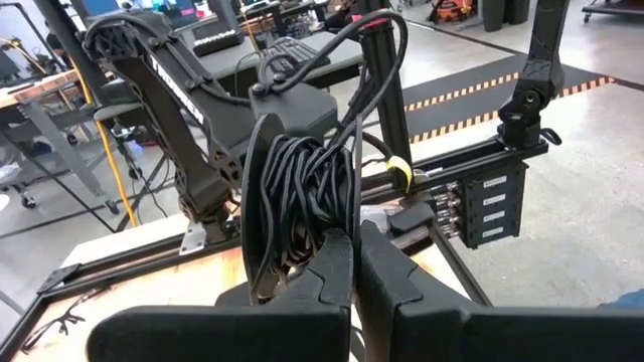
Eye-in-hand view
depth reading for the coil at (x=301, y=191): 0.4ft
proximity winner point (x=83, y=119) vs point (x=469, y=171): point (x=469, y=171)
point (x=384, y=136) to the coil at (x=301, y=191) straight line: 1.6ft
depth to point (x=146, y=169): 9.3ft
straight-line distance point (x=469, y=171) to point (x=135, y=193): 8.8ft
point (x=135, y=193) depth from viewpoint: 8.5ft
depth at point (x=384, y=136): 1.8ft
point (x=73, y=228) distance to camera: 7.9ft
